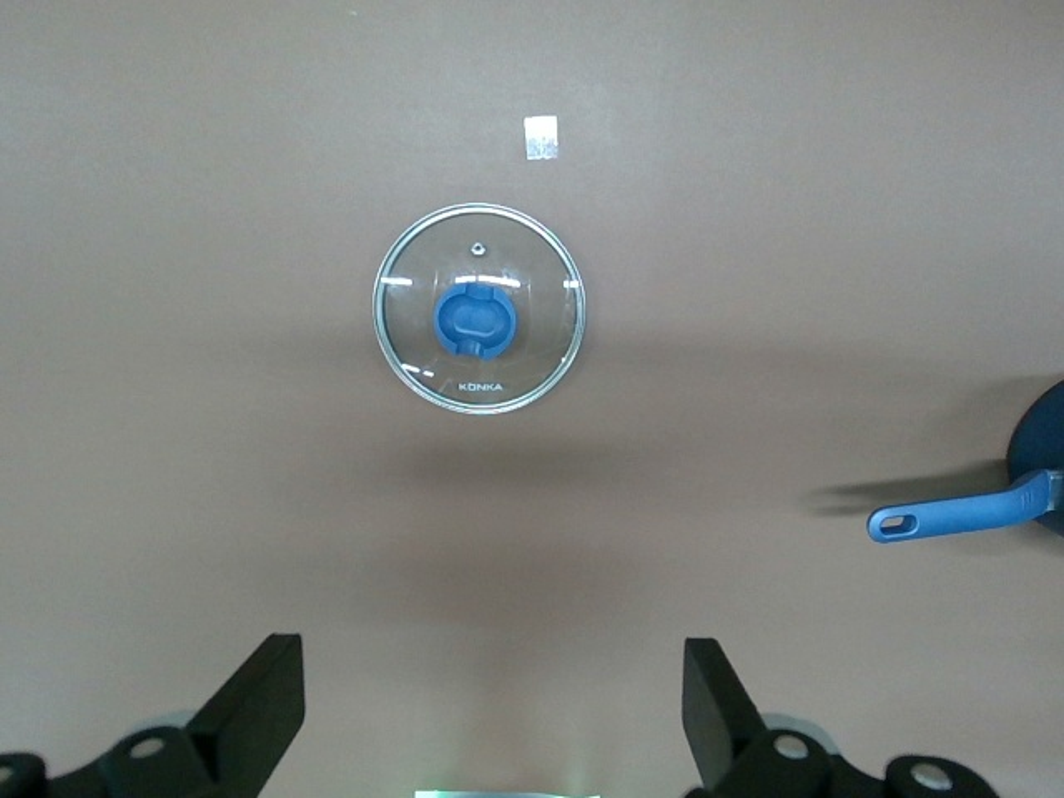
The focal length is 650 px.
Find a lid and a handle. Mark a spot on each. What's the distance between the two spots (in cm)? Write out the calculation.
Lid: pixel (477, 291), depth ≈ 46.4 cm
Handle: pixel (1028, 499), depth ≈ 49.2 cm
Gap across the image ≈ 44.8 cm
Depth gap = 49.2 - 46.4 = 2.8 cm
Distance = sqrt(gap across the image^2 + depth gap^2) = sqrt(44.8^2 + 2.8^2) = 44.9 cm
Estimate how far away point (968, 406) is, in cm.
56.0
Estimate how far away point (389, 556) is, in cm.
58.2
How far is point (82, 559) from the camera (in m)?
0.574
